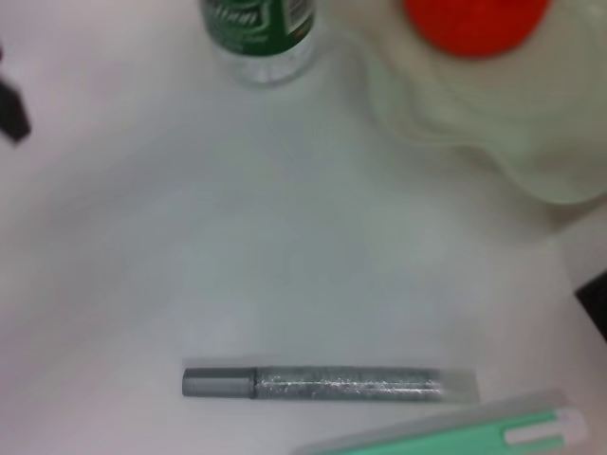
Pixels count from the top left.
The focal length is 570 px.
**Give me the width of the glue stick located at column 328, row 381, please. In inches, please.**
Approx. 0.6 inches.

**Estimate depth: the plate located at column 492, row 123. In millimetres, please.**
Approx. 309 millimetres.

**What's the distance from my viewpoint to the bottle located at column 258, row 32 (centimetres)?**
Approx. 27.9 centimetres.

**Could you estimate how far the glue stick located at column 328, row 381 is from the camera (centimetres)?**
Approx. 25.5 centimetres.

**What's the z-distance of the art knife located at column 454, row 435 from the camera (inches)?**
Approx. 9.8 inches.

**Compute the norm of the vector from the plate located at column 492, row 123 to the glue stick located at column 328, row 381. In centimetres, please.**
Approx. 16.2 centimetres.

